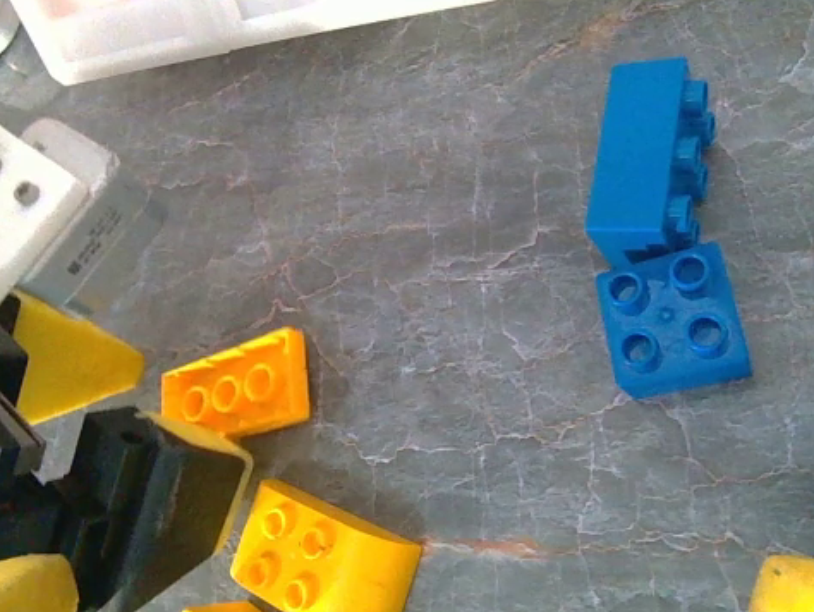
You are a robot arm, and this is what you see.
Which is positioned farther from the gripper's fingertips, the yellow brick seen at 251,389 or the blue brick seen at 674,332?
A: the blue brick
B: the yellow brick
B

Can you say whether moving the gripper left would take it away from the blue lego seen at 658,122?
A: No
B: Yes
B

To place the blue lego seen at 658,122 at the yellow lego seen at 327,566, which direction across the image would it travel, left or right?
A: right
B: left
B

Does a forward translation of 200 mm carry the gripper's fingertips past the point level with the blue lego seen at 658,122?
A: No
B: Yes
B

